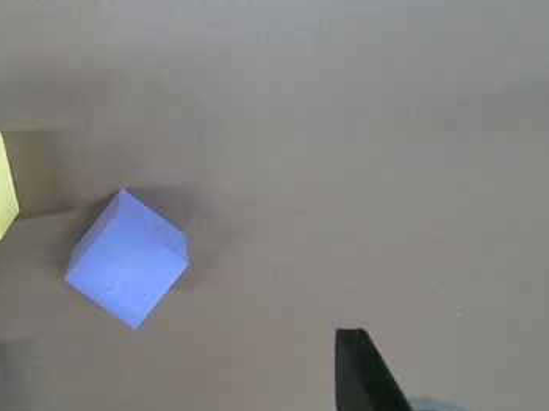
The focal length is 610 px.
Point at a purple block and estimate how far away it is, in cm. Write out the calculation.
Location: (129, 258)
Opposite edges: (96, 302), (160, 217)
Apparent size = √((160 - 96)² + (302 - 217)²) = 106 px
Real size ≈ 7.4 cm
Distance from the camera = focal length · real size / apparent size = 610 · 7.4 / 106 = 42.6 cm
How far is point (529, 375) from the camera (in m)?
0.509
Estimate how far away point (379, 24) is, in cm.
44.7
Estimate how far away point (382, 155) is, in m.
0.465
